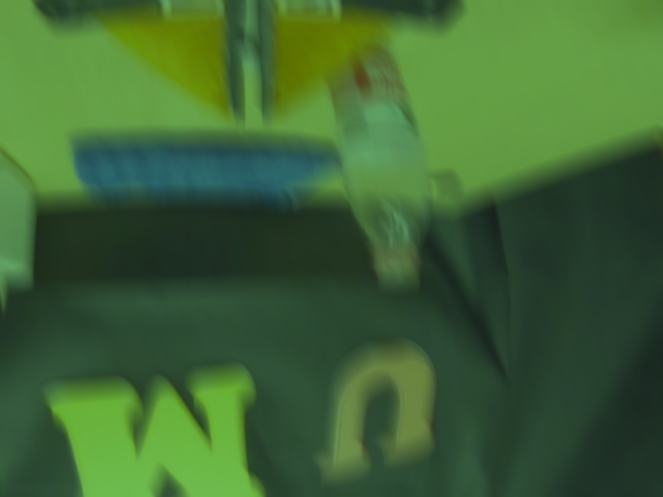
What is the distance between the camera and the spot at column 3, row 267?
Around 36.8 cm.

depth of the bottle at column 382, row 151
It's 24.3 cm away.

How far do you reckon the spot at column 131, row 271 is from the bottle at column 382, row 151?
Looks like 48.3 cm.

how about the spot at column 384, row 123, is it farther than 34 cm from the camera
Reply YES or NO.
NO

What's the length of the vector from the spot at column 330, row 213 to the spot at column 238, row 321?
Best guess: 29.8 cm.

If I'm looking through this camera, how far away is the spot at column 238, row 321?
64.3 cm from the camera.

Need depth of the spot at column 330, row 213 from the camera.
Roughly 77.4 cm from the viewpoint.

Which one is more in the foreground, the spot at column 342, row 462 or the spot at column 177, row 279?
The spot at column 177, row 279 is closest.

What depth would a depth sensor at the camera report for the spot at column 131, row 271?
Its depth is about 56.3 cm.

